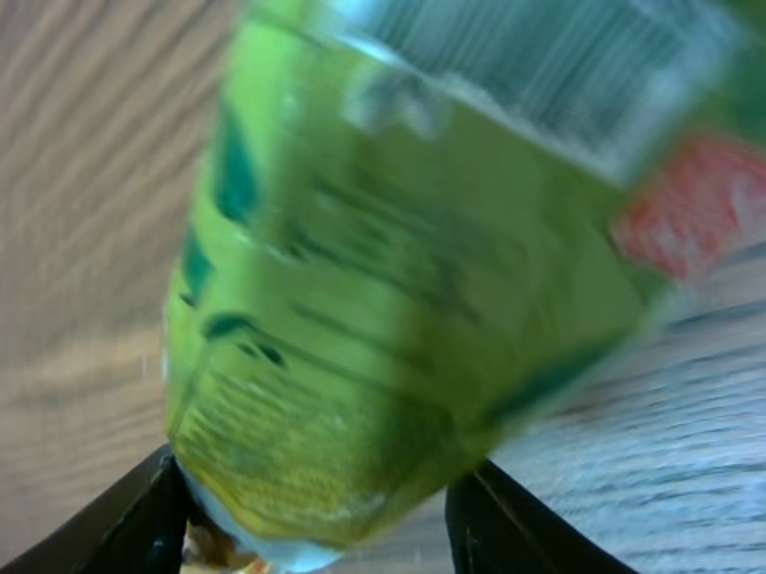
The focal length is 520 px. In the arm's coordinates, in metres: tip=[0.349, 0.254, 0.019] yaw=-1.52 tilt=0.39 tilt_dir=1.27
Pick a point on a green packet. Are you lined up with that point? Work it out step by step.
Green packet: pixel (477, 278)
Going straight down, the gripper lands at: (314, 474)
Error right in the image ≈ 0.025 m
Error up in the image ≈ 0.041 m
Image right, in the arm's axes = (cos(yaw), sin(yaw)) = (cos(-1.52), sin(-1.52)) = (0.051, -0.999)
Image up, in the arm's axes = (-sin(yaw), cos(yaw)) = (0.999, 0.051)
Move = error right × image right + error up × image up = 0.025 × (0.051, -0.999) + 0.041 × (0.999, 0.051) = (0.042, -0.023) m
Target = tip + move = (0.349, 0.254) + (0.042, -0.023) = (0.391, 0.231) m
Length of the move = √(0.042² + (-0.023)²) = 0.048 m
Lined up (within 0.02 m)? 0.048 ≥ 0.02, so no
